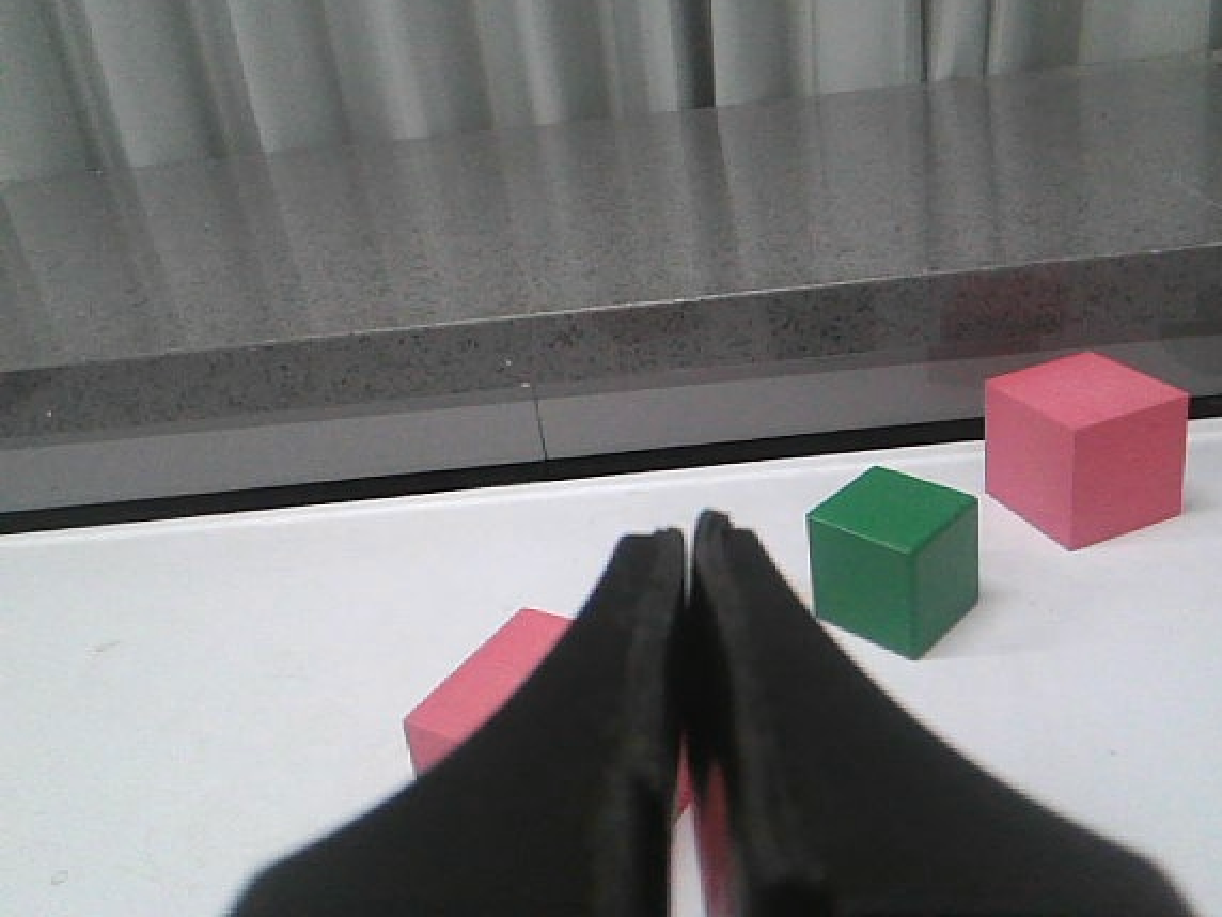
How wide does the hand have to open to take the green cube at (894, 537)? 6.6 cm
Between the green cube at (894, 537) and the pink cube at (1084, 430), what's the distance? 10.4 cm
What's the distance to the green cube at (894, 537) from the camera position? 39.3 cm
